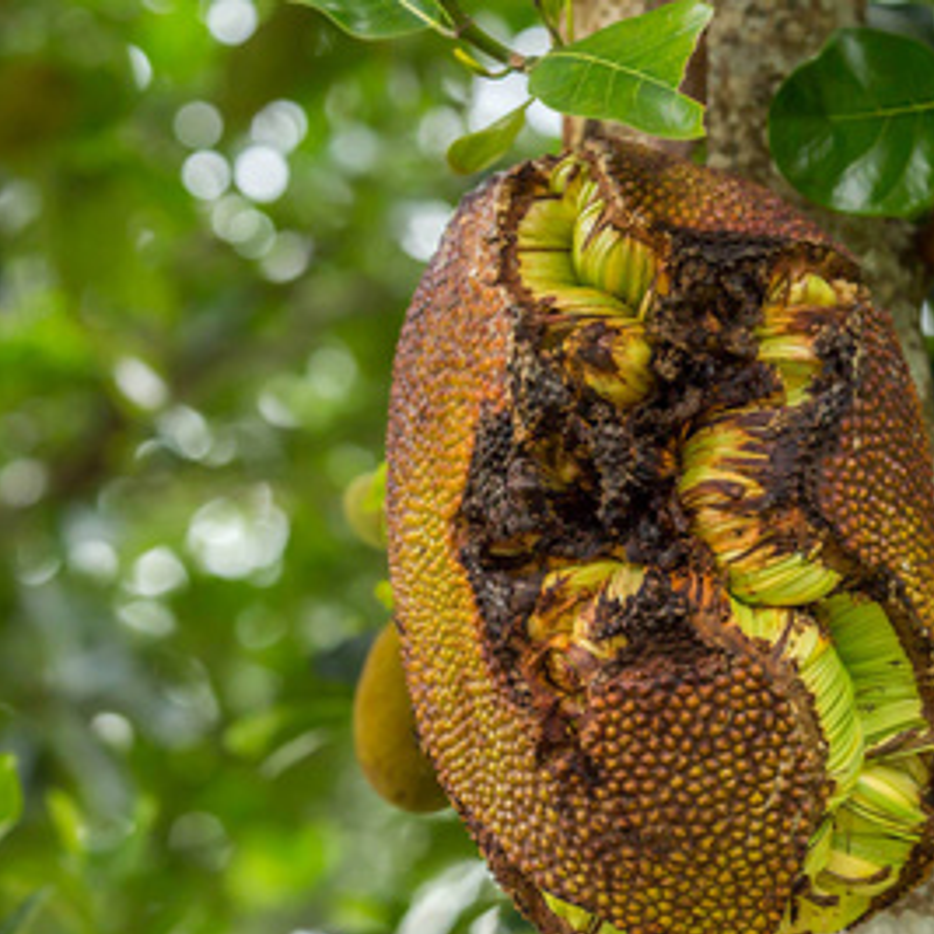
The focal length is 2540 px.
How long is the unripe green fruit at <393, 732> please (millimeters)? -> Roughly 82 millimetres at its longest.
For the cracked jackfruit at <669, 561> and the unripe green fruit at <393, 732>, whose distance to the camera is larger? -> The unripe green fruit is deeper.
